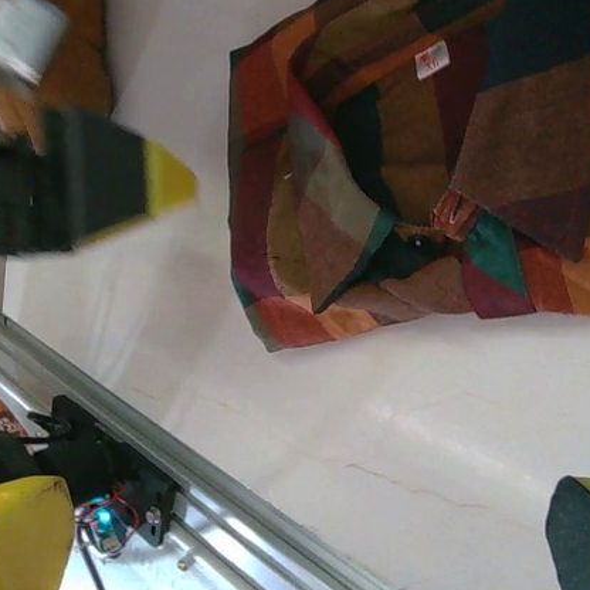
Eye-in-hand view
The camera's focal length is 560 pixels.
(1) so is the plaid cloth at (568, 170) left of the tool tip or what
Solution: no
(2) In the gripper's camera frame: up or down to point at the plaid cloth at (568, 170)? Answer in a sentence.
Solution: Shift up, then it points at the plaid cloth at (568, 170).
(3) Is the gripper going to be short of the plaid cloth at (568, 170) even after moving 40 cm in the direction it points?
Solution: no
